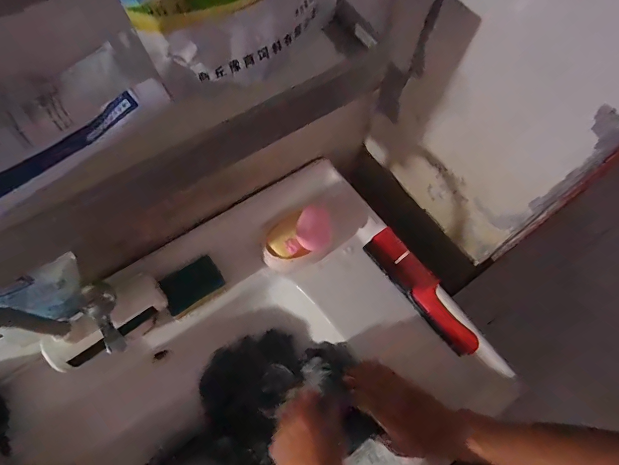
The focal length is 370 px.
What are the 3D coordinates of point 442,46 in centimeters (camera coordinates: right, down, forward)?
(15.2, -21.3, 43.2)

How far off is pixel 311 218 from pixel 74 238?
0.31m

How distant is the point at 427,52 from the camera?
45.2cm

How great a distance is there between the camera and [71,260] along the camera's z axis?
0.42 m

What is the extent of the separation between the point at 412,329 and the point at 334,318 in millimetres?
117

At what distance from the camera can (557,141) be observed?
1.301ft

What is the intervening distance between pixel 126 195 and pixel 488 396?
0.55 meters

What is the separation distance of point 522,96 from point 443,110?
0.338 feet

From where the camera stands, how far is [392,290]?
22.45 inches

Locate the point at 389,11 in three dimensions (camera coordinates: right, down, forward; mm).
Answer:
(97, -271, 461)

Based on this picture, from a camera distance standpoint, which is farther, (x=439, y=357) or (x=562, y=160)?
(x=439, y=357)

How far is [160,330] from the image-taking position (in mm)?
548

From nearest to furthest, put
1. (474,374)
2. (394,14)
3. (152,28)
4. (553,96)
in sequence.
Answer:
(152,28) < (553,96) < (394,14) < (474,374)

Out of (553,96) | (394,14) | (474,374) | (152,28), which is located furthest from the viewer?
(474,374)

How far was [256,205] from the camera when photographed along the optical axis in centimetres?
69.3

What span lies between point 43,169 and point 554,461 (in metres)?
0.53

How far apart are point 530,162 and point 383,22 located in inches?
9.83

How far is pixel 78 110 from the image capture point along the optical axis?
0.28 meters

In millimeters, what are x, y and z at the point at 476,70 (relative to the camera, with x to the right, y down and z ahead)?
(184, -179, 417)

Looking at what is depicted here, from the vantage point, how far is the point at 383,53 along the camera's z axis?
50.1 centimetres

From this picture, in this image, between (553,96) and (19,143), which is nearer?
(19,143)

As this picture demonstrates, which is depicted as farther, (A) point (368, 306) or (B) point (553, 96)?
(A) point (368, 306)

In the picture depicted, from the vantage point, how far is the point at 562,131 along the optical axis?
0.39m
